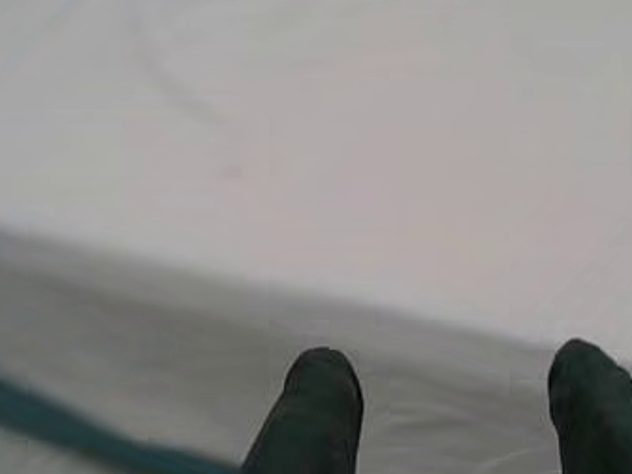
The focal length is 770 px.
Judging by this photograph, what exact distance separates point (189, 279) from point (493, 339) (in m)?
0.237

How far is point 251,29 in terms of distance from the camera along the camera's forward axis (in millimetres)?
834

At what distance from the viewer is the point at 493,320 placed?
52.2cm

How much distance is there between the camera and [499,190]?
0.613 metres

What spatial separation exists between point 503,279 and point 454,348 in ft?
0.216

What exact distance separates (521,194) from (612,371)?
0.525m

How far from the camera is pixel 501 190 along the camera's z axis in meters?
0.613

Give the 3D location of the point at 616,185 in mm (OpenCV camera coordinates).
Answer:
(241, -42, 602)

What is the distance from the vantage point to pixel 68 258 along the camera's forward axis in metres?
0.659

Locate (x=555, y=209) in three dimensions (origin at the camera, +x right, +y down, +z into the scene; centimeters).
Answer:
(18.8, -2.1, 59.2)

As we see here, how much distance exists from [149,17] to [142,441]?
456mm

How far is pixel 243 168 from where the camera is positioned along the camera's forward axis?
0.675 m

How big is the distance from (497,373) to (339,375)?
0.436 m

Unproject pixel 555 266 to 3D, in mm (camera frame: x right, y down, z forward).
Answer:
(176, 21, 551)

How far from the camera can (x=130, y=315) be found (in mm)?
645

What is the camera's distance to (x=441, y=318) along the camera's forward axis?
53.1 cm

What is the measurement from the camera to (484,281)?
0.549 meters
